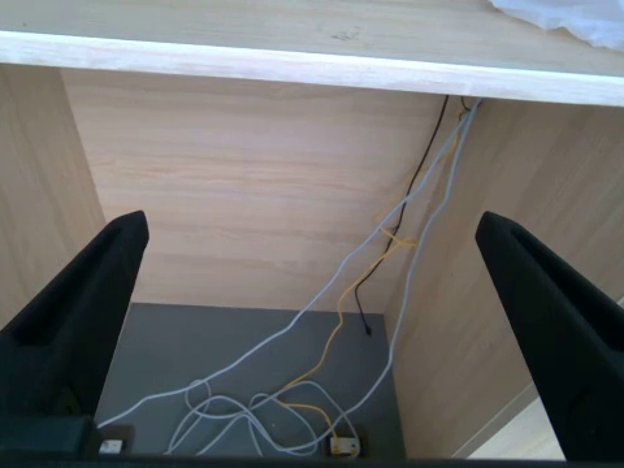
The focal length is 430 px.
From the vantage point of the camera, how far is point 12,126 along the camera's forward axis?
2.067 feet

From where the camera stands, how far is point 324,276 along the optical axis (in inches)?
45.47

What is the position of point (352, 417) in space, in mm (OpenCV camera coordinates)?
(99, 449, 1074)

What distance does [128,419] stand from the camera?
3.308 ft

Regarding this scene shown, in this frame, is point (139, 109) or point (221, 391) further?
point (221, 391)

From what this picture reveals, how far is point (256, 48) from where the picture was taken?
0.820ft

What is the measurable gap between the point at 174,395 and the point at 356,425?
1.468 ft

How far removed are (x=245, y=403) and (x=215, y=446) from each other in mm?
116

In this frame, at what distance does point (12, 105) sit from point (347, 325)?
3.018 feet

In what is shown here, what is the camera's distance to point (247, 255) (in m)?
1.09

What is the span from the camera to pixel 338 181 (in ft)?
3.09

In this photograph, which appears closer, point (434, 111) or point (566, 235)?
point (566, 235)

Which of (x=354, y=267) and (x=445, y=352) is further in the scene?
(x=354, y=267)

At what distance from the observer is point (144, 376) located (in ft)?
3.53

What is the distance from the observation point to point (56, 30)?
0.800 ft

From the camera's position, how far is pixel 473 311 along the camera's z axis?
2.561ft

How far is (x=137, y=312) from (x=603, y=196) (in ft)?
3.58

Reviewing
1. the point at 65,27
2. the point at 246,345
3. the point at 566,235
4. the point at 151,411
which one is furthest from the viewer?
the point at 246,345

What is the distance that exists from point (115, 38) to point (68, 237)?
0.68m

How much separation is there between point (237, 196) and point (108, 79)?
337mm

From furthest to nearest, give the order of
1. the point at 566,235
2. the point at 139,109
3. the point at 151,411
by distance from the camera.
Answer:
the point at 151,411 → the point at 139,109 → the point at 566,235

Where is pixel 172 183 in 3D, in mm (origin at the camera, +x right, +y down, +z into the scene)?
(-298, -105, 930)

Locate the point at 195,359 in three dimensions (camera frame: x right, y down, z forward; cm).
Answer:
(-30.0, 32.6, 112.0)
